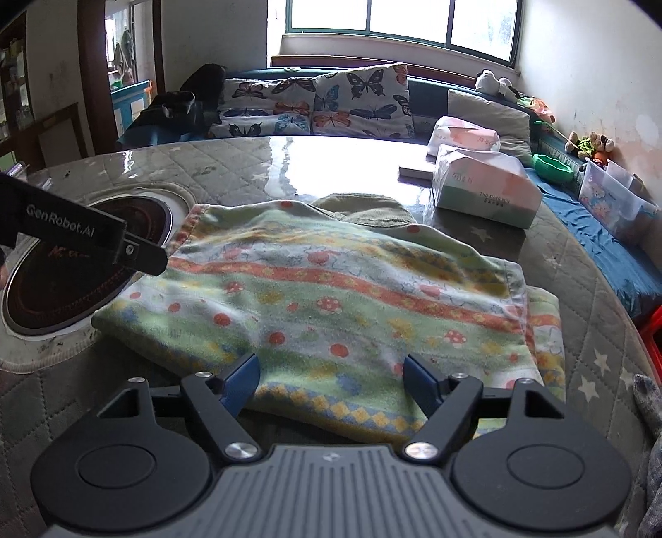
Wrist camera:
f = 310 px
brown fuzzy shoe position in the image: No brown fuzzy shoe visible
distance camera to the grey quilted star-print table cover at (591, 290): 9.4 inches
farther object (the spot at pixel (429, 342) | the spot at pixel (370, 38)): The spot at pixel (370, 38)
